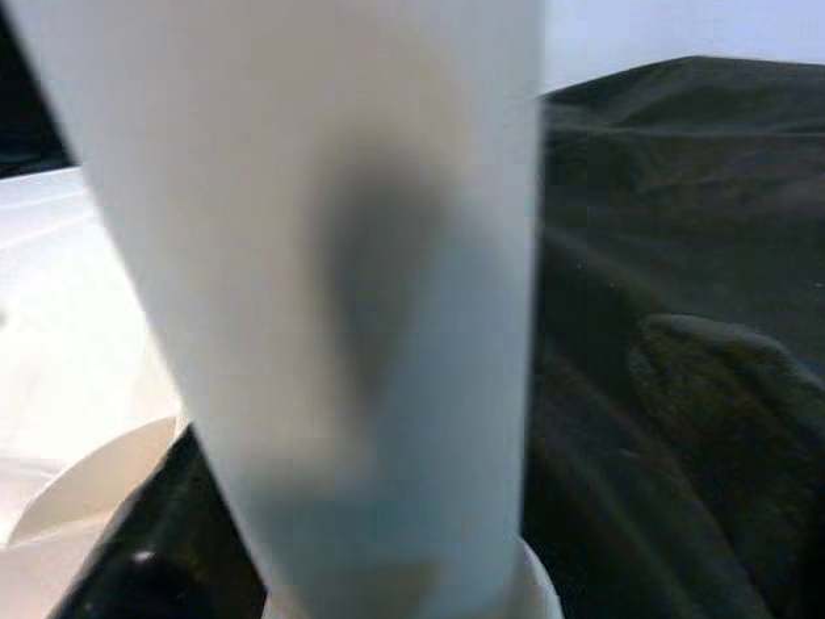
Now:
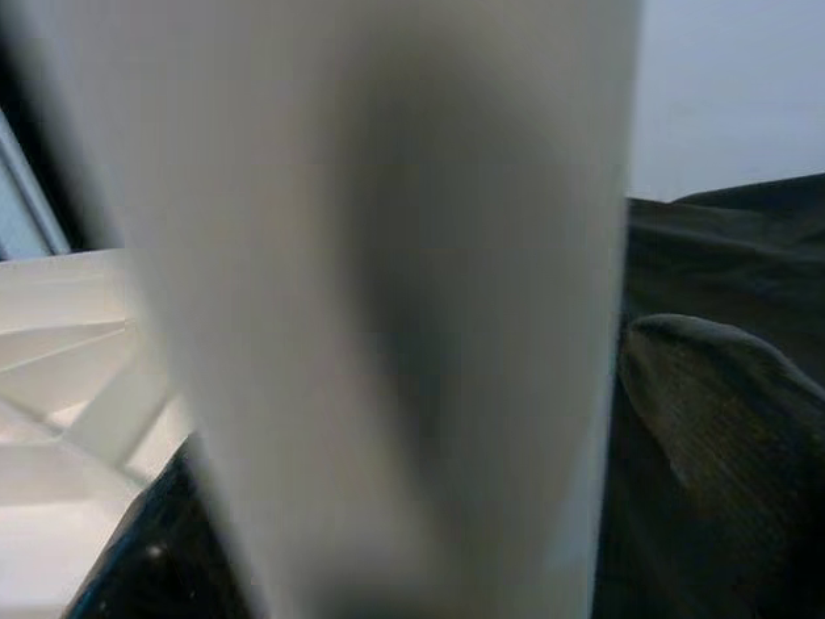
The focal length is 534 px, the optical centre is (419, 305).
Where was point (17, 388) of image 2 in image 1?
out of view
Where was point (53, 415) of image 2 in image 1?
out of view
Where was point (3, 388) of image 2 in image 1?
out of view
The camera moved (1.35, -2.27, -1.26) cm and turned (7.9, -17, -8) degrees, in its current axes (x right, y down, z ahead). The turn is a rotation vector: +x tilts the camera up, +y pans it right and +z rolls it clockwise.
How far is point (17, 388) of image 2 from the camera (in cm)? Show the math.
Same point in image 1: out of view, so can't triangulate
Estimated depth ≈ 23.9 cm
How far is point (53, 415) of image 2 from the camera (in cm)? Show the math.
Same point in image 1: out of view, so can't triangulate
Estimated depth ≈ 22.6 cm
